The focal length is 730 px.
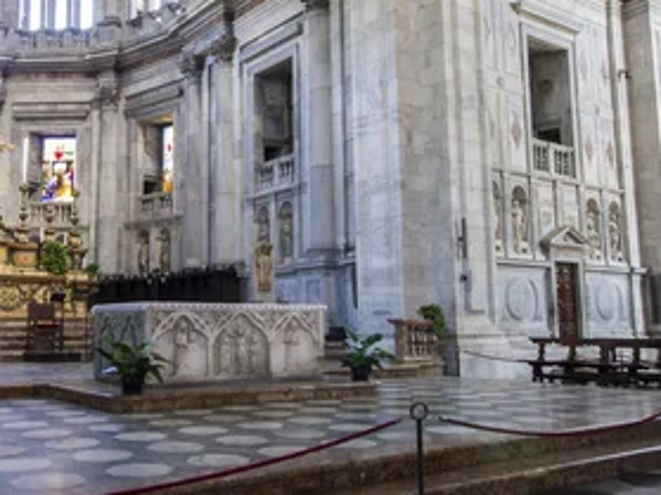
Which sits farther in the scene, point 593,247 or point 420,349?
point 593,247

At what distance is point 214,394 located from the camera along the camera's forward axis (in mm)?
7706

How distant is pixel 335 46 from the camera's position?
16213mm

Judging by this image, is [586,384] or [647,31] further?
[647,31]

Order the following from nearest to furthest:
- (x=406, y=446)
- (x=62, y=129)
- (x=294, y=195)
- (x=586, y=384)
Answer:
(x=406, y=446) < (x=586, y=384) < (x=294, y=195) < (x=62, y=129)

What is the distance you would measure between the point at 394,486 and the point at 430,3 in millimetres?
11786

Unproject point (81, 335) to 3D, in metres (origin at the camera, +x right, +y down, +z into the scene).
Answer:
(-5.29, 1.86, 14.99)

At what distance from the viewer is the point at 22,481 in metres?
3.95

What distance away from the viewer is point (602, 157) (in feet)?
62.4

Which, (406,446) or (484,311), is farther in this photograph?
(484,311)

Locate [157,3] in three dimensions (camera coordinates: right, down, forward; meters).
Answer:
(-5.69, -8.02, 23.15)

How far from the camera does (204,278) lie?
61.9 feet

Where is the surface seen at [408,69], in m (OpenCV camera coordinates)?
(1.47, -3.49, 14.54)

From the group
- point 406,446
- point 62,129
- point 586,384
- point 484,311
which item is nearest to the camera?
point 406,446

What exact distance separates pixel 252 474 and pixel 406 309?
383 inches

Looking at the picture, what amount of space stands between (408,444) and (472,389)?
5.31 meters

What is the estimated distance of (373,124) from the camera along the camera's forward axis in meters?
14.7

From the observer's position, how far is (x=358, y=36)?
15.0 metres

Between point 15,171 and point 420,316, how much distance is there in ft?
48.5

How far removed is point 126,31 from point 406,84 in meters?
12.5

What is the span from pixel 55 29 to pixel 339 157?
43.1ft

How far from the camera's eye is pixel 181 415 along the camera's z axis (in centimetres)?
706

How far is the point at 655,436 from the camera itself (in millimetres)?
6884
